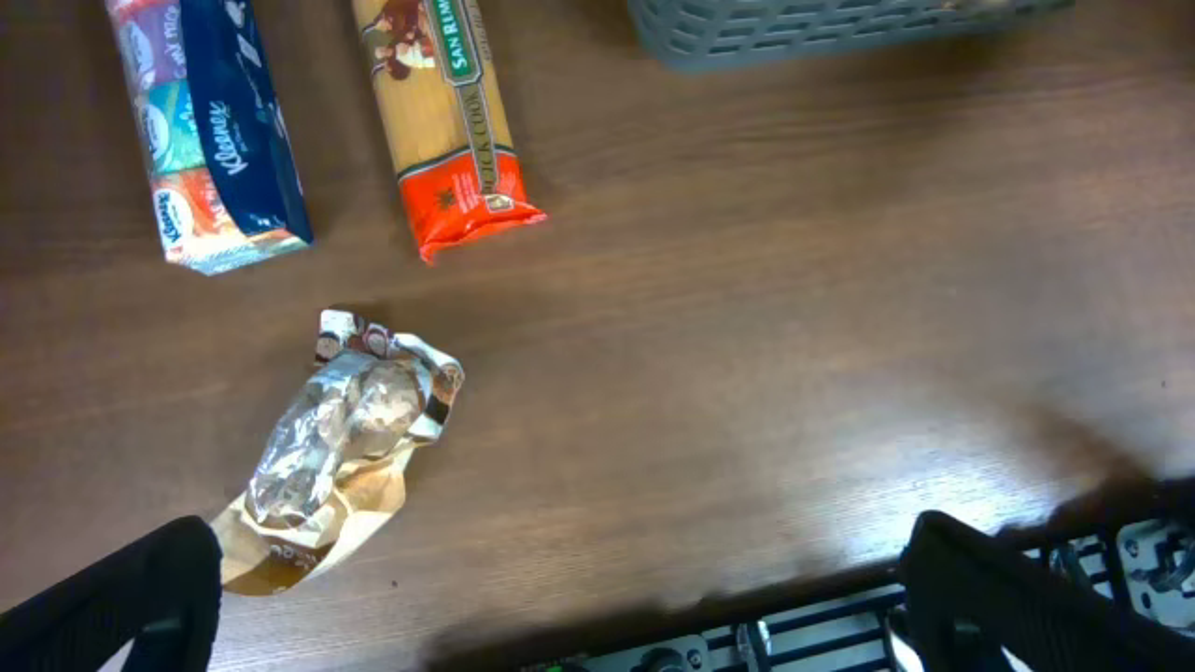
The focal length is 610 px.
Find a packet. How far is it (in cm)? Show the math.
Position in the image: (230, 213)
Opposite edges: (143, 141), (279, 108)
Size in pixels = sqrt((279 - 143)^2 + (141 - 108)^2) = 140 px
True size: about 8.2 cm
Distance from the camera = focal length * true size / size in pixels = 610 * 8.2 / 140 = 35.7 cm
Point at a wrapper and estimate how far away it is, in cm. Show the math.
Position in the image: (325, 493)
Opposite edges: (265, 594), (402, 335)
Size in pixels = sqrt((402 - 265)^2 + (594 - 335)^2) = 293 px
True size: about 18.0 cm
Distance from the camera = focal length * true size / size in pixels = 610 * 18.0 / 293 = 37.5 cm
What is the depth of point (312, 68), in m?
0.429
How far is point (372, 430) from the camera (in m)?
0.363
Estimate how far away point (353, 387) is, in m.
0.370
